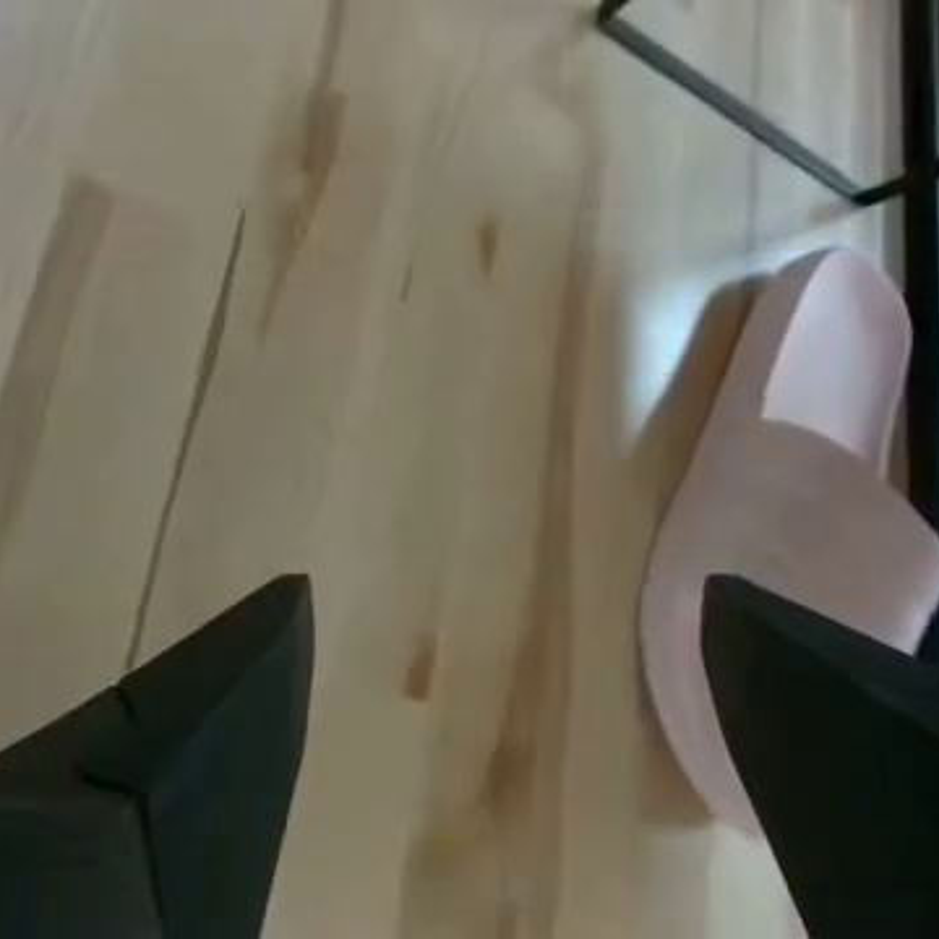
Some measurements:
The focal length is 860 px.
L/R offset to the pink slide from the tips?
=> Right by 10.7 cm
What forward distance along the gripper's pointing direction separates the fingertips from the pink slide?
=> 16.9 cm
